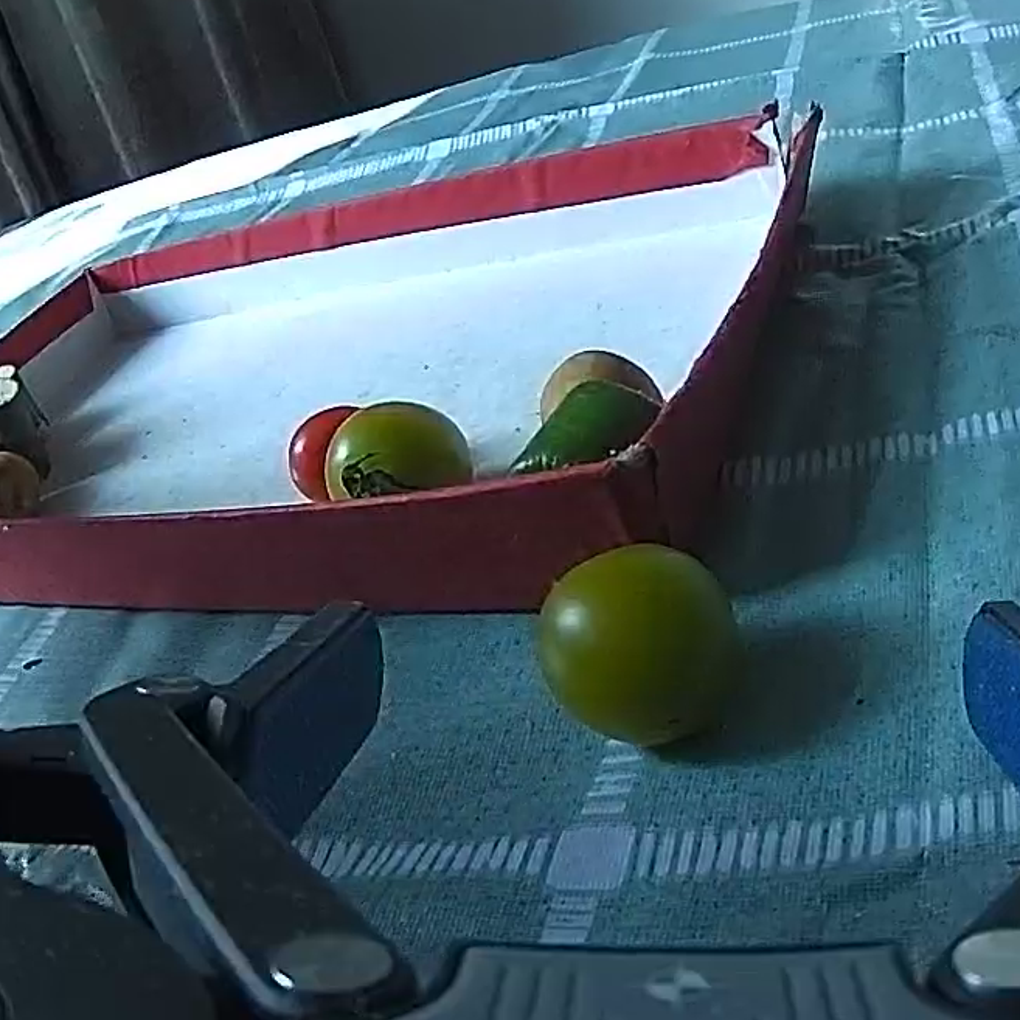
If both were the same real size, which would look bigger in the photo: the red tomato @ (311,440) or the green tomato @ (638,637)? -> the green tomato
Viewing this photo on a small screen that starts at the top and scrolls down, which of the green tomato @ (638,637) or the green fruit @ (396,447) comes into view first? -> the green fruit
Reading the picture like a line of English text, which of the green tomato @ (638,637) or the red tomato @ (311,440) would you reach last? -> the green tomato
Would a robot be mistaken if it reported that the red tomato @ (311,440) appears right of the green tomato @ (638,637) in the camera image? -> yes
If a sonar at the camera pinged, whose echo would come back first, the red tomato @ (311,440) or the green tomato @ (638,637)? -> the green tomato
Taking the top-left corner as the origin, which would have the minimum y pixel coordinate, the green tomato @ (638,637) or the green fruit @ (396,447)? -> the green fruit
